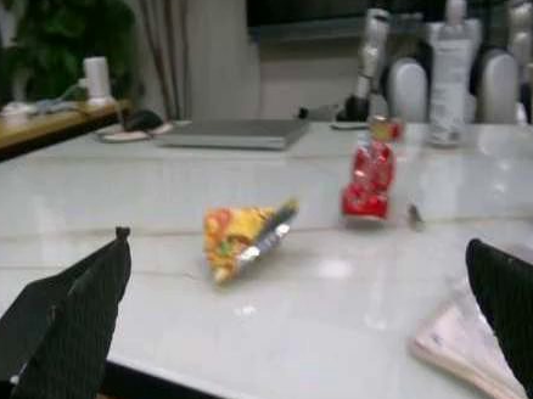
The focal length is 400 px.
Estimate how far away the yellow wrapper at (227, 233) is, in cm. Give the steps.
Real size ≈ 4.9 cm
Endpoints: (205, 219), (247, 246)
Size in the image = sqrt((247 - 205)^2 + (246 - 219)^2) = 50 px
Distance = focal length * real size / size in the image = 400 * 4.9 / 50 = 39.2 cm
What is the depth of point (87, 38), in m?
2.571
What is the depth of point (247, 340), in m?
0.316
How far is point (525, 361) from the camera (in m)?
0.095
